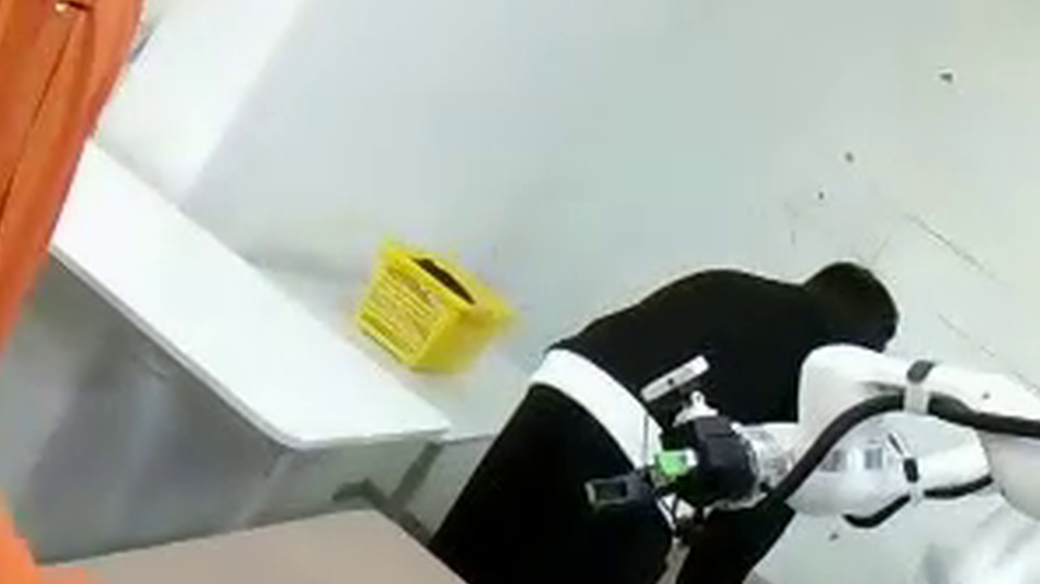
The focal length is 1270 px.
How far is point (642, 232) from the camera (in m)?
3.612
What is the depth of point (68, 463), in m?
2.511
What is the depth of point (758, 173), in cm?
348.9
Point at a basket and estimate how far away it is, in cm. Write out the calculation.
Position in the image: (428, 305)
Edges: (377, 274), (478, 350)
Size in pixels = sqrt((478 - 377)**2 + (350 - 274)**2) = 126 px
Real size ~ 27.6 cm
Depth = focal length * real size / size in pixels = 1270 * 27.6 / 126 = 278.2 cm
